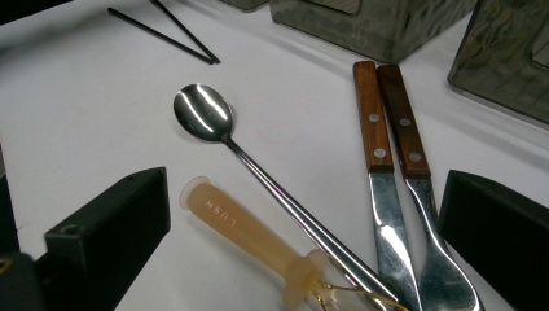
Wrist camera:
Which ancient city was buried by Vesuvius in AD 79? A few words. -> Pompeii, in Italy
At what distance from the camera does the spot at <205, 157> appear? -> ~0.182 metres.
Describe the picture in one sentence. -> A long metal spoon, two wood-handled utensils and a tool with a pale translucent handle lie on a white surface between black gripper fingers, with grey see-through containers behind.
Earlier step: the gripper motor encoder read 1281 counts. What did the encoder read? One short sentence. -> The encoder read 1281 counts.
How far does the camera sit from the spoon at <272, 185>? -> ~0.160 metres.
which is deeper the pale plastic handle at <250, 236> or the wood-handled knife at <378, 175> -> The wood-handled knife.
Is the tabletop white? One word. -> Yes
